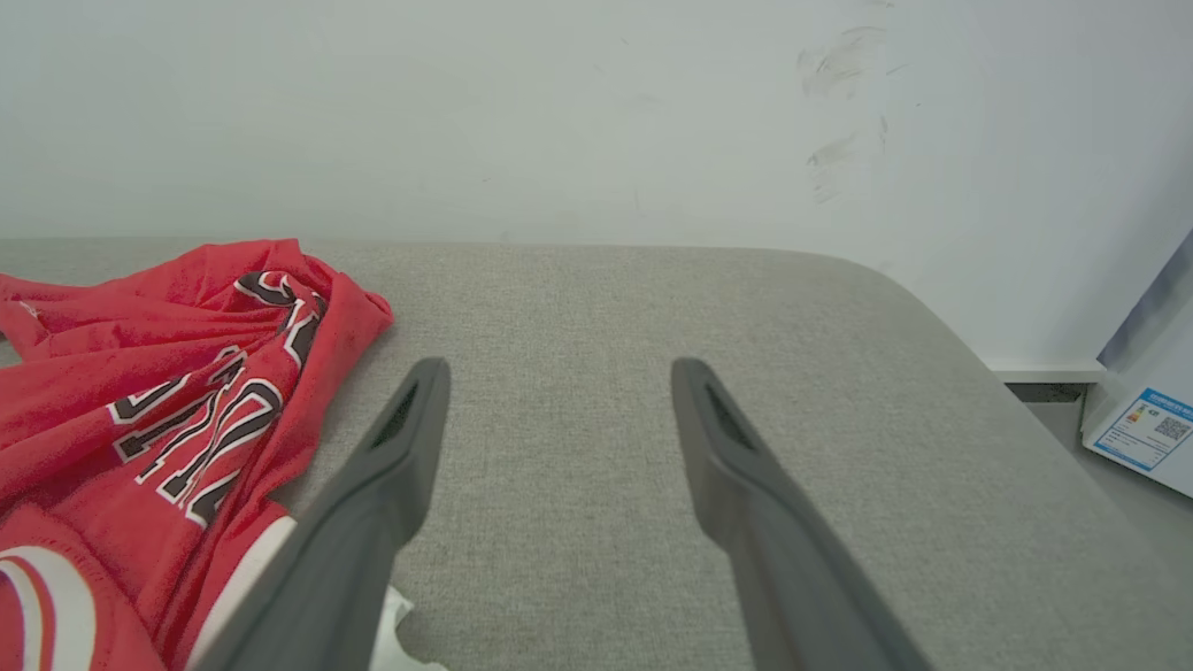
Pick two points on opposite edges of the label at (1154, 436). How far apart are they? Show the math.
True span ≈ 8.0 cm
Endpoints: (1127, 407), (1170, 453)
Span in the image = √((1170 - 1127)² + (453 - 407)²) = 63 px
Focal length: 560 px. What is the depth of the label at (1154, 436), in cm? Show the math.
Distance = focal length · true span / span in the image = 560 · 8.0 / 63 = 71.1 cm
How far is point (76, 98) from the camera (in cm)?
52.9
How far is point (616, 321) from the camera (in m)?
0.347
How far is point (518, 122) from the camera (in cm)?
55.8
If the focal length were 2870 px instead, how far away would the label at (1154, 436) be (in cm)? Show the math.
Distance = focal length · true span / span in the image = 2870 · 8.0 / 63 = 364.4 cm
